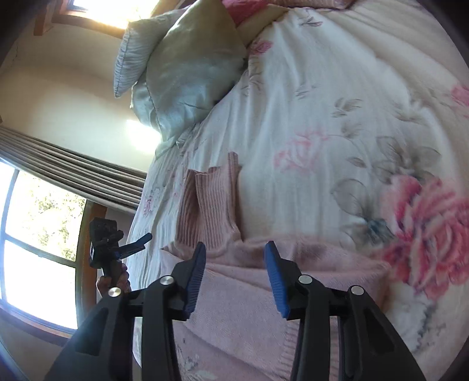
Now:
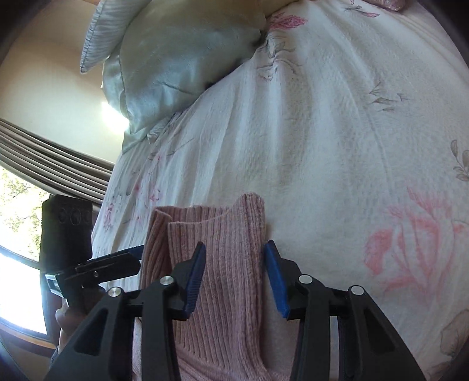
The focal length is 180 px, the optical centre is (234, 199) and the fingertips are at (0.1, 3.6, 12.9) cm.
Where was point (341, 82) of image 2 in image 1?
[280, 90]
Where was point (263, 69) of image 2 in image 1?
[244, 89]
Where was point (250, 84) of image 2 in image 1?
[237, 100]
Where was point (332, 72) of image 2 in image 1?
[278, 84]
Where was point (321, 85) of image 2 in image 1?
[271, 95]
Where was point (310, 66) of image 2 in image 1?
[268, 83]
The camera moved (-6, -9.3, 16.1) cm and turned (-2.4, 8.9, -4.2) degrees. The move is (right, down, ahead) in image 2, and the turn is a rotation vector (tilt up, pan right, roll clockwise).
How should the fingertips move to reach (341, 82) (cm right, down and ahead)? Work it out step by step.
Match in image 1: (280, 90)
Lens distortion: too large to triangulate
Estimated depth ≈ 14.8 cm
Right of the camera ≈ 12.3 cm
Down from the camera ≈ -13.5 cm
From the fingertips = (right, down, depth) - fingertips = (12.3, -13.5, 14.8) - (0.1, 3.6, 12.9) = (12.2, -17.1, 1.9) cm
Between the fingers? no
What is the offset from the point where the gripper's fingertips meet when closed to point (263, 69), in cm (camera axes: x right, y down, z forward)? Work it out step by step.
Match in image 1: (244, 89)
Lens distortion: large, but it has little effect on this depth
With the camera's turn undone = (244, 89) rotated by (2.4, -8.9, 4.2) degrees = (224, 78)
Disparity in x = 224 - 263 = -39 px
Pixels from centre = 224 - 234 = -10 px
Depth = (focal length · move right - pixels from centre · move ahead) / disparity = (180 · (-6) - (-10) · 16.1) / (-39) = (-1080 - (-161)) / (-39) = -919 / (-39) = 23.6 cm
Right of the camera ≈ 4.7 cm
Down from the camera ≈ -21.4 cm
From the fingertips = (right, down, depth) - fingertips = (4.7, -21.4, 23.6) - (0.1, 3.6, 12.9) = (4.6, -25.0, 10.7) cm
Between the fingers? no
